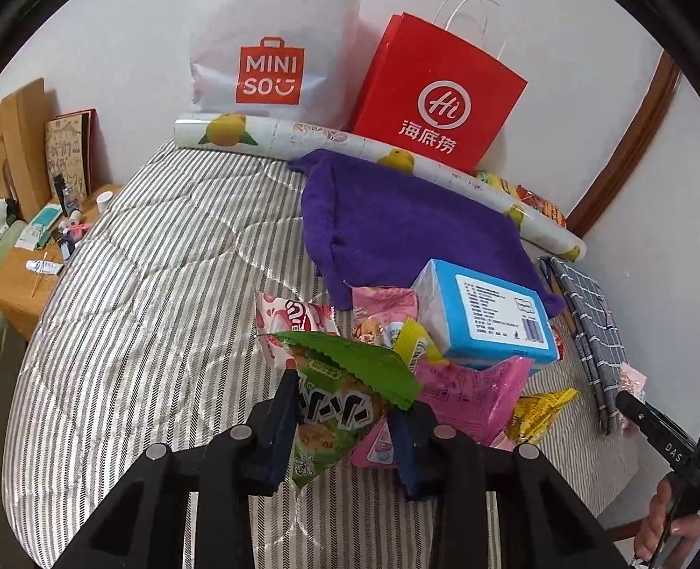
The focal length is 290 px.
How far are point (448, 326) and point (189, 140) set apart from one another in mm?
398

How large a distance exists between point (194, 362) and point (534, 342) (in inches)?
11.47

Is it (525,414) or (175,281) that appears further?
(175,281)

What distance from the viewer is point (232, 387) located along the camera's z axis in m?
0.178

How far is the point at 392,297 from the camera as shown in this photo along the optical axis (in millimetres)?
206

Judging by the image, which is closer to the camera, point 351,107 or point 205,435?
point 205,435

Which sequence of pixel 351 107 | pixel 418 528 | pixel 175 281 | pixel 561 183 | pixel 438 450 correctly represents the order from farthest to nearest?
pixel 561 183 → pixel 351 107 → pixel 175 281 → pixel 418 528 → pixel 438 450

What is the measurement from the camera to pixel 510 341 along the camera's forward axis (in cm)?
21.6

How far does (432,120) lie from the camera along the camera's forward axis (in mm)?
385

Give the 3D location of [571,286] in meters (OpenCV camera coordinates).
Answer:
(0.390, -0.005, 0.396)

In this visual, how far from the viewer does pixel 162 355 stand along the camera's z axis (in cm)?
17.2

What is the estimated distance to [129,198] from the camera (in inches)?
9.93

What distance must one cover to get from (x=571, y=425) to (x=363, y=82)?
0.617m

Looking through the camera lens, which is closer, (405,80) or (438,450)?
(438,450)

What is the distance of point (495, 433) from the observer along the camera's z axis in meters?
0.150

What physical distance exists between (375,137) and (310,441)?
43.6 cm

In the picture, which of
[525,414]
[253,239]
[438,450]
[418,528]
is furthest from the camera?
[253,239]

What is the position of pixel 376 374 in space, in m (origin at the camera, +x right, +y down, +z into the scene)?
(0.009, 0.031, 0.095)

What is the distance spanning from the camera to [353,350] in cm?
10.3

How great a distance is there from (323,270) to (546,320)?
24.2 cm

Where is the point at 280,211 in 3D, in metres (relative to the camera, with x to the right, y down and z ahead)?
(-0.078, -0.083, 0.312)

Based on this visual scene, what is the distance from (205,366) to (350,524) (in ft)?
0.494

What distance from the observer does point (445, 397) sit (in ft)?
0.489
